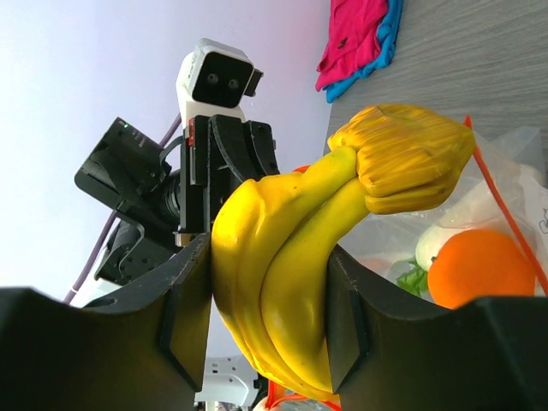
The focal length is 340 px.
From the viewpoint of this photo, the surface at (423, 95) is 434 mm away.
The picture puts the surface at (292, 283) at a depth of 110 mm.
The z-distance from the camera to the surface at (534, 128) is 289 mm.
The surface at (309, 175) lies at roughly 116 mm from the camera.
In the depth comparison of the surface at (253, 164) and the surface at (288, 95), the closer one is the surface at (253, 164).
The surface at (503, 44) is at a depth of 328 mm.
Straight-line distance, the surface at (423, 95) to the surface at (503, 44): 112 mm.
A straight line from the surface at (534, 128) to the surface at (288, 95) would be 531 mm long.
